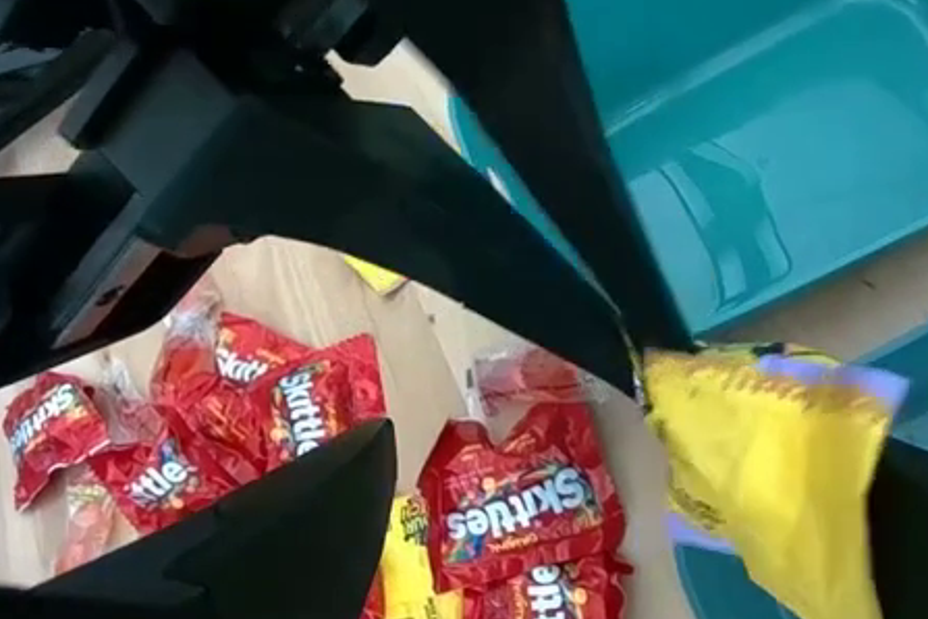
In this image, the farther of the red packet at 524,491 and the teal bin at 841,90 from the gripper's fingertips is the teal bin.
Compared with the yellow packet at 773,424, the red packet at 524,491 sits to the left in the photo.
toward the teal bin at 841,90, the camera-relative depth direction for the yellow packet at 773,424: farther
